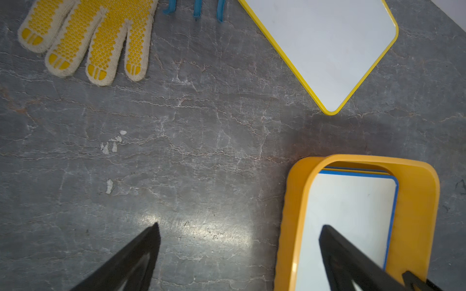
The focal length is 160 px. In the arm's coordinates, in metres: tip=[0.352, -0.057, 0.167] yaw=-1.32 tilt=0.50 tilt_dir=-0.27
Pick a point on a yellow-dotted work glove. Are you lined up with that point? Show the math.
Yellow-dotted work glove: pixel (95, 37)
Spot straight below the gripper: (207, 175)
Offset right in the picture: about -0.131 m
Offset up in the picture: about 0.163 m
Picture right, in the arm's axes = (cos(yaw), sin(yaw)) = (cos(-1.32), sin(-1.32)) = (0.248, -0.969)
Picture up, in the arm's axes = (-sin(yaw), cos(yaw)) = (0.969, 0.248)
Move = offset right * picture right + offset up * picture up = -0.131 * (0.248, -0.969) + 0.163 * (0.969, 0.248) = (0.125, 0.167) m
New position = tip + move = (0.352, -0.057) + (0.125, 0.167) = (0.477, 0.110) m
Length of the move = sqrt(0.125^2 + 0.167^2) = 0.209 m
Lined up (within 0.02 m)? 0.209 >= 0.02, so no
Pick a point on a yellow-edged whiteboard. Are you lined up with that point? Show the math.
Yellow-edged whiteboard: pixel (325, 45)
Spot straight below the gripper: (207, 175)
Offset right in the picture: about 0.193 m
Offset up in the picture: about 0.195 m
Picture right, in the arm's axes = (cos(yaw), sin(yaw)) = (cos(-1.32), sin(-1.32)) = (0.248, -0.969)
Picture up, in the arm's axes = (-sin(yaw), cos(yaw)) = (0.969, 0.248)
Move = offset right * picture right + offset up * picture up = 0.193 * (0.248, -0.969) + 0.195 * (0.969, 0.248) = (0.237, -0.139) m
New position = tip + move = (0.352, -0.057) + (0.237, -0.139) = (0.589, -0.196) m
Length of the move = sqrt(0.237^2 + (-0.139)^2) = 0.275 m
Lined up (within 0.02 m)? 0.275 >= 0.02, so no
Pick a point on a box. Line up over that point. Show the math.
Box: pixel (416, 201)
Spot straight below the gripper: (207, 175)
Offset right in the picture: about 0.313 m
Offset up in the picture: about -0.041 m
Picture right, in the arm's axes = (cos(yaw), sin(yaw)) = (cos(-1.32), sin(-1.32)) = (0.248, -0.969)
Picture up, in the arm's axes = (-sin(yaw), cos(yaw)) = (0.969, 0.248)
Move = offset right * picture right + offset up * picture up = 0.313 * (0.248, -0.969) + (-0.041) * (0.969, 0.248) = (0.038, -0.313) m
New position = tip + move = (0.352, -0.057) + (0.038, -0.313) = (0.390, -0.370) m
Length of the move = sqrt(0.038^2 + (-0.313)^2) = 0.315 m
Lined up to begin with (within 0.02 m)? 0.315 >= 0.02, so no
